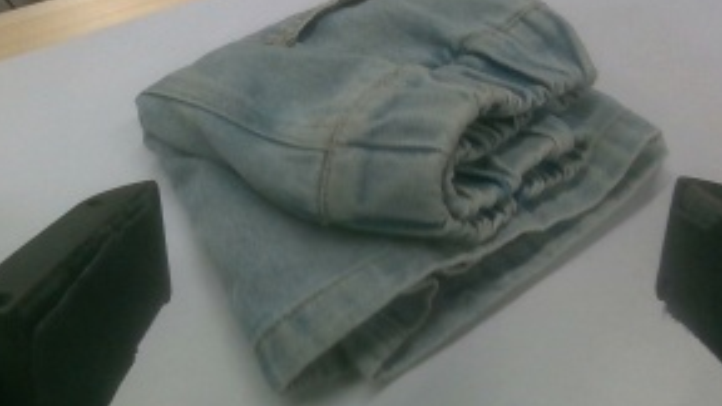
Measured across, the light-blue denim garment at 399,154 comes to 6.9 in.
In this image, the depth of the light-blue denim garment at 399,154 is roughly 6.9 in.
